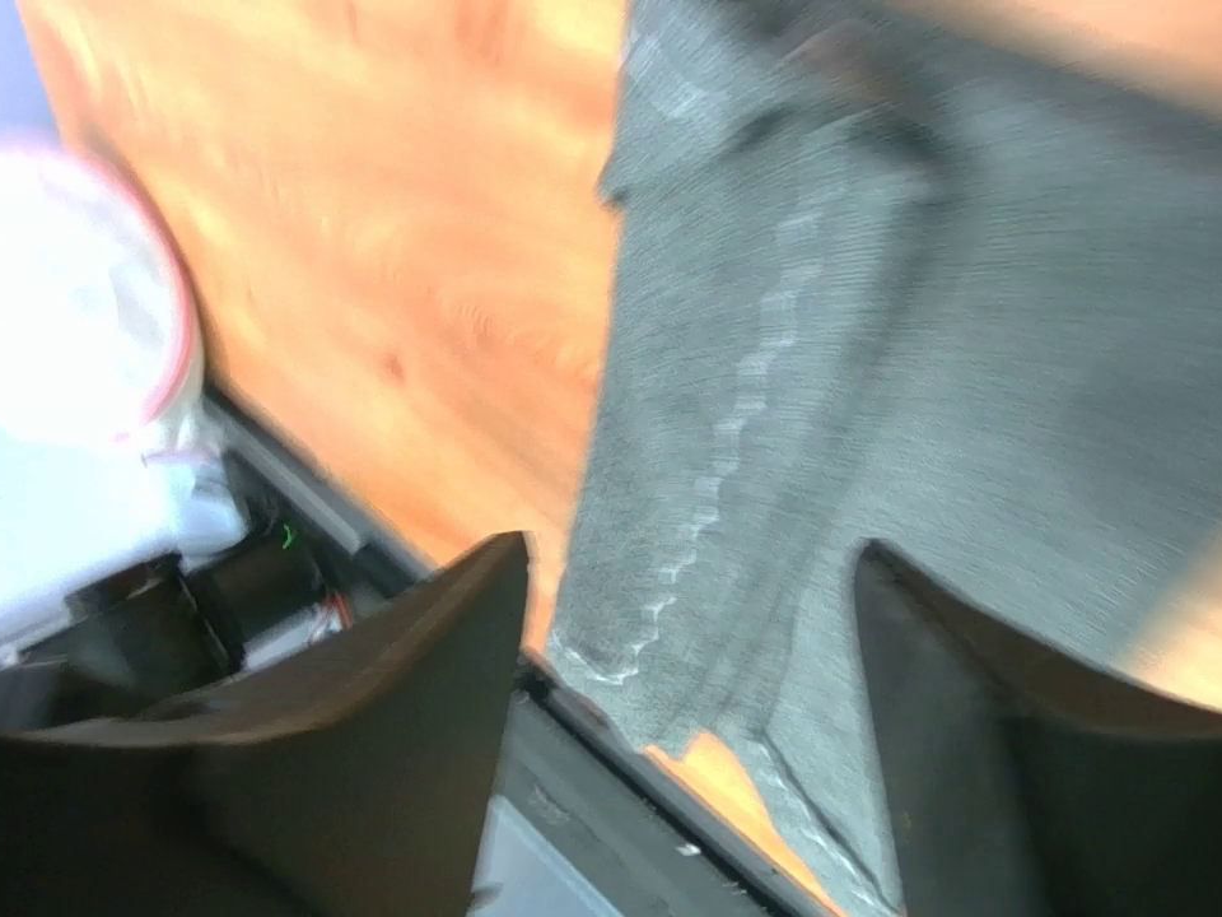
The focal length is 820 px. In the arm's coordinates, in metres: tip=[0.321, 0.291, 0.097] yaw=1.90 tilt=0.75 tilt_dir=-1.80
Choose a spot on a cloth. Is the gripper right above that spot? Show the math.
Cloth: at (1007, 301)
Going straight down, the gripper lands at: (891, 395)
Gap right in the picture ≈ 0.024 m
Gap up in the picture ≈ 0.030 m
Picture right, in the arm's axes = (cos(yaw), sin(yaw)) = (cos(1.90), sin(1.90)) = (-0.323, 0.946)
Picture up, in the arm's axes = (-sin(yaw), cos(yaw)) = (-0.946, -0.323)
Move = gap right × picture right + gap up × picture up = 0.024 × (-0.323, 0.946) + 0.030 × (-0.946, -0.323) = (-0.036, 0.013) m
Goal = tip + move = (0.321, 0.291) + (-0.036, 0.013) = (0.285, 0.304) m
Length of the move = √((-0.036)² + 0.013²) = 0.038 m
Lined up (within 0.02 m)? 0.038 ≥ 0.02, so no
